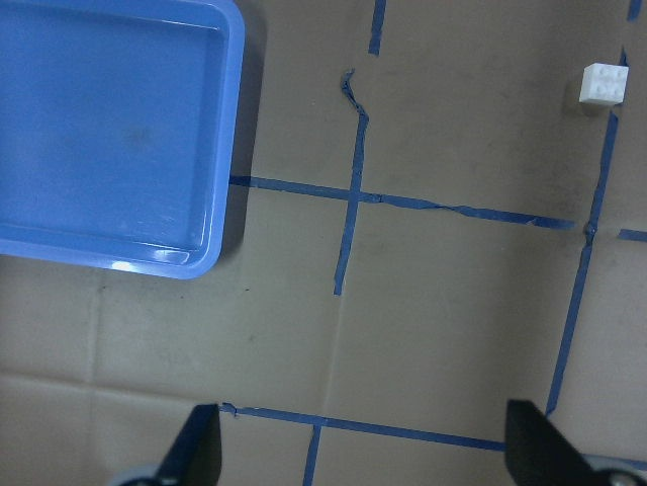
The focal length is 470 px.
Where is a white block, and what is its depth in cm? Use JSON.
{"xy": [605, 80], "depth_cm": 42.8}
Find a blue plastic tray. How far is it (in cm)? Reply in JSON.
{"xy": [119, 88], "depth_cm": 45.7}
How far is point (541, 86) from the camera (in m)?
0.450
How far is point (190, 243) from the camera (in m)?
0.477
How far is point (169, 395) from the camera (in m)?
0.499
